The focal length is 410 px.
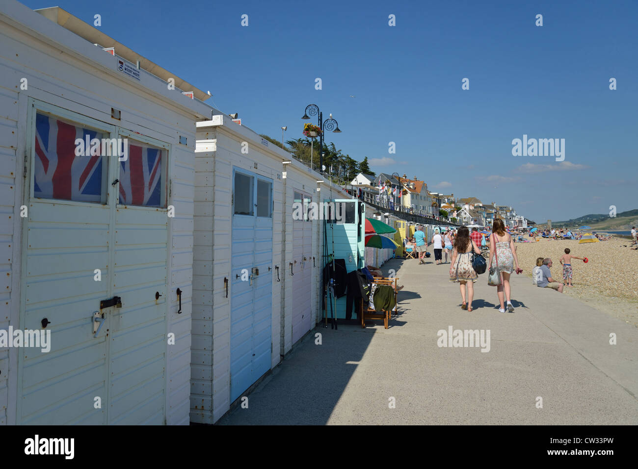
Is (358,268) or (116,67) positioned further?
(358,268)

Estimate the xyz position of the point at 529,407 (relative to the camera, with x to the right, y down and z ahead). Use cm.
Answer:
(234, 193, 455)

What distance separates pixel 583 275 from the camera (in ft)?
57.5

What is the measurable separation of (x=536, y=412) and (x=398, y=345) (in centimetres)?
283

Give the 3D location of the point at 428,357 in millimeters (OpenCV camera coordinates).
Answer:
(1729, 1934, 6438)

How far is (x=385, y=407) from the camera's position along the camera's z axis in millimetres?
4562

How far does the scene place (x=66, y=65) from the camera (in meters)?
2.47

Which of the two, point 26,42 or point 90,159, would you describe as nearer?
point 26,42

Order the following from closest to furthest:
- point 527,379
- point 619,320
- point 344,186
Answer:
point 527,379 → point 619,320 → point 344,186

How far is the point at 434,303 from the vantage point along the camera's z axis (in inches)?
427

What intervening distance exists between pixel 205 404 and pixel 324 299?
483 centimetres

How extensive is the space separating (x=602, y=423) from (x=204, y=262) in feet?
14.3

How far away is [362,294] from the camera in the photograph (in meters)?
8.32

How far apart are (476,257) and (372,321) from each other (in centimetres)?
310

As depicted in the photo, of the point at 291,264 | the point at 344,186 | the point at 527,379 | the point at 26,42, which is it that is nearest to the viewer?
the point at 26,42

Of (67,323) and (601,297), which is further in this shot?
(601,297)

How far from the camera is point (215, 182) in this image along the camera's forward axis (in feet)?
13.7

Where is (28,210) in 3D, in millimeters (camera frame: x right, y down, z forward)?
(-1579, -128, 2217)

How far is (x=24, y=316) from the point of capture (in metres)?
2.20

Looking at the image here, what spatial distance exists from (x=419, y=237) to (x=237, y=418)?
18.9 meters

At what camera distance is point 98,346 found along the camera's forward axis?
8.97 feet

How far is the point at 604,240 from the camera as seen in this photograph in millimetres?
60375

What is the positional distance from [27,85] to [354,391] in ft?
14.5
